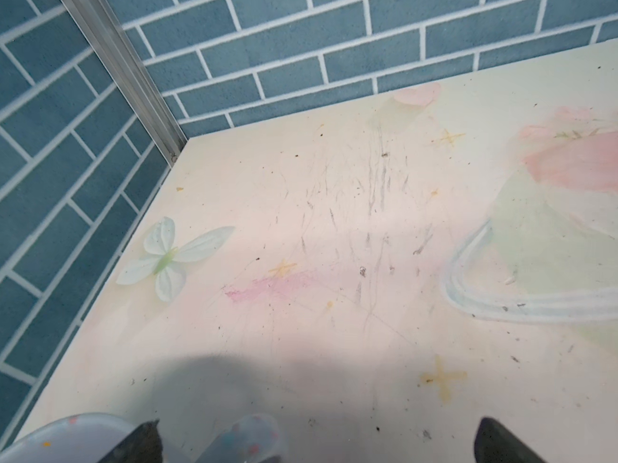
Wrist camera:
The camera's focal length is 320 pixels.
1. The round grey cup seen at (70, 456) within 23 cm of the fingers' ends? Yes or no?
yes
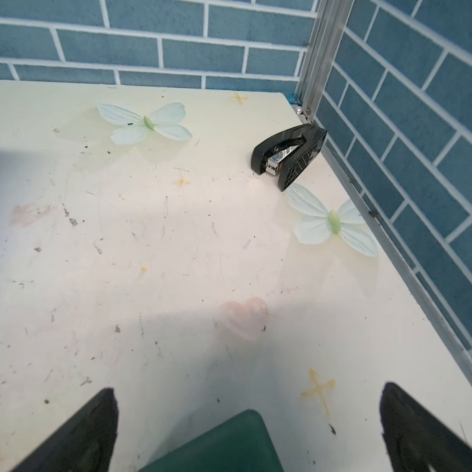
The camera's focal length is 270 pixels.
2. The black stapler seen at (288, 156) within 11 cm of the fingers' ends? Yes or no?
no
